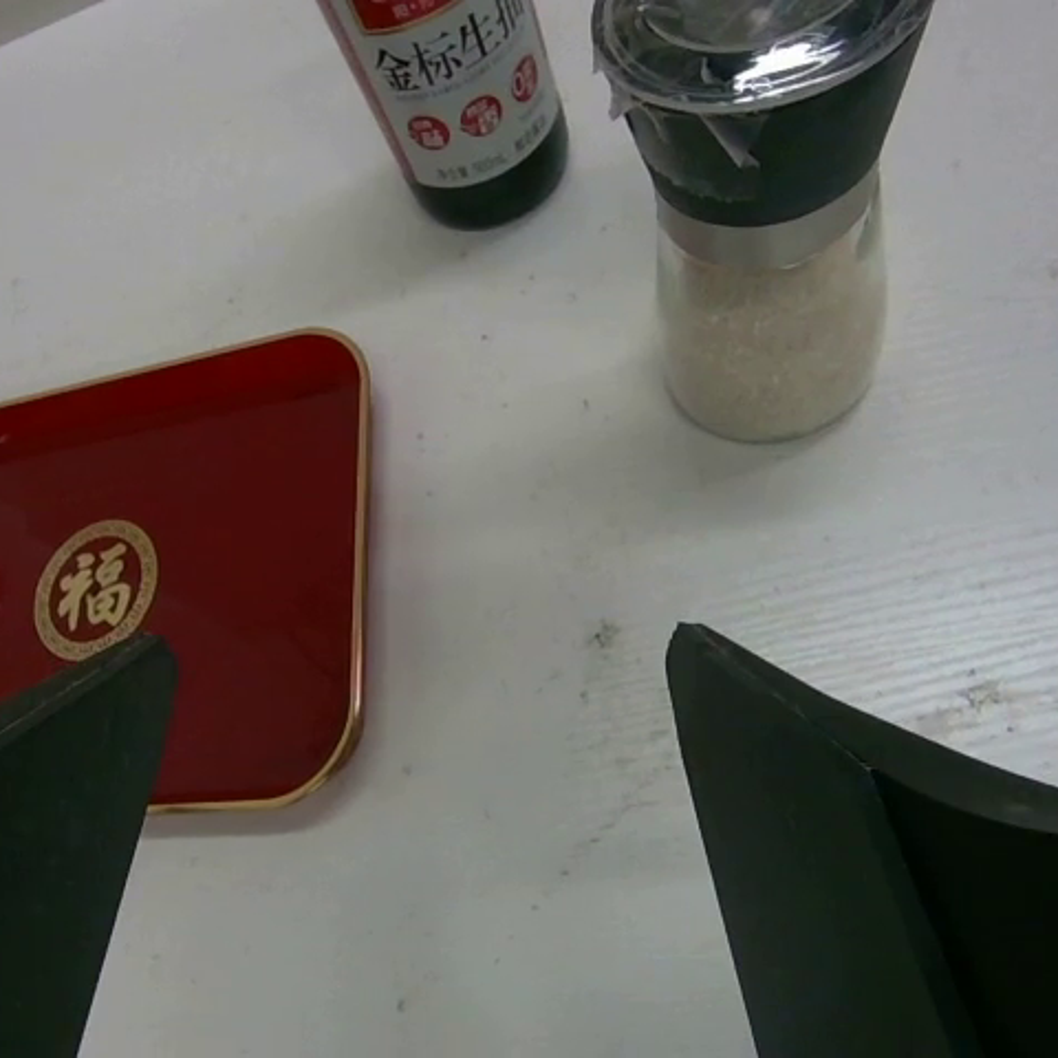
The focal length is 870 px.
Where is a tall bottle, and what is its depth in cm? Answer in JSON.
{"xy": [455, 78], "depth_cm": 26.8}
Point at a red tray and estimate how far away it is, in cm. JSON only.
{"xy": [181, 501], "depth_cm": 32.6}
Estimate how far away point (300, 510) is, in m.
0.31
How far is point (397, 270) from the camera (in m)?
0.34
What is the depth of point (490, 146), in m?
0.29
